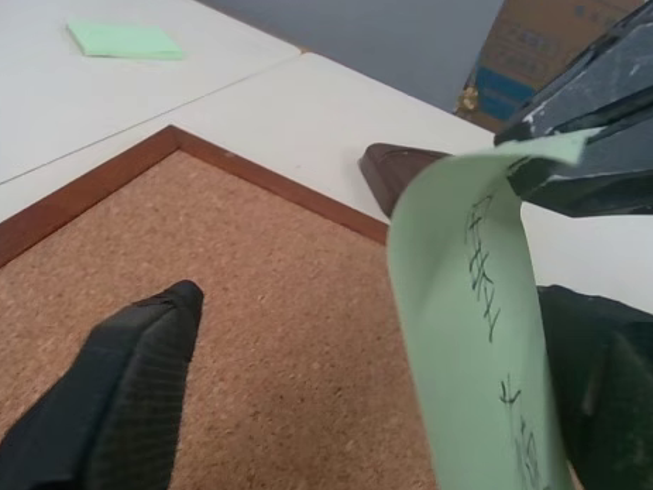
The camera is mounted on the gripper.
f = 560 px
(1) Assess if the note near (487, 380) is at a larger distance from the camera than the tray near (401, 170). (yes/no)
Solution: No.
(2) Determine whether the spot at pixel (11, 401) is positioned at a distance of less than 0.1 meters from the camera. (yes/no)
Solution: No.
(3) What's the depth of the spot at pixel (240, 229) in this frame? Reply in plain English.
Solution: That's 0.272 meters.
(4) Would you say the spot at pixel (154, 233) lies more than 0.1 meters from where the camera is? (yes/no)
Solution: Yes.
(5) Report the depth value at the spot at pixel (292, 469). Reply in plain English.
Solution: It's 0.179 meters away.
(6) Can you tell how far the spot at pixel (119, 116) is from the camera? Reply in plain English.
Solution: 0.349 meters.
